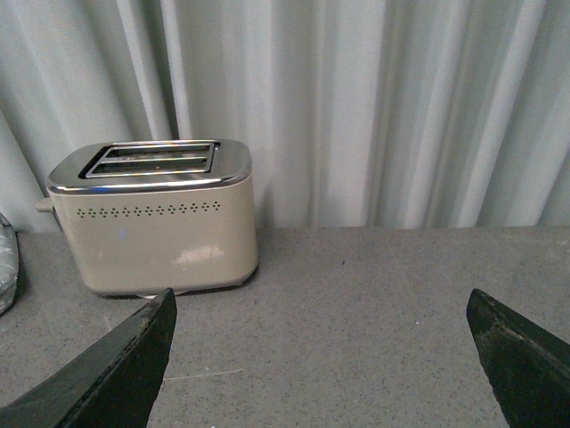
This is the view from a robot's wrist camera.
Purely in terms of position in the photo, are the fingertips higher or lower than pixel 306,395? higher
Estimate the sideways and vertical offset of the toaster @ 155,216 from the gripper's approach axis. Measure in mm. 167 mm to the left and 144 mm down
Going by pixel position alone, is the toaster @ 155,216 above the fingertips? yes
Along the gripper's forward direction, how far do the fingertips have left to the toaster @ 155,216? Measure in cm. ~29.8 cm
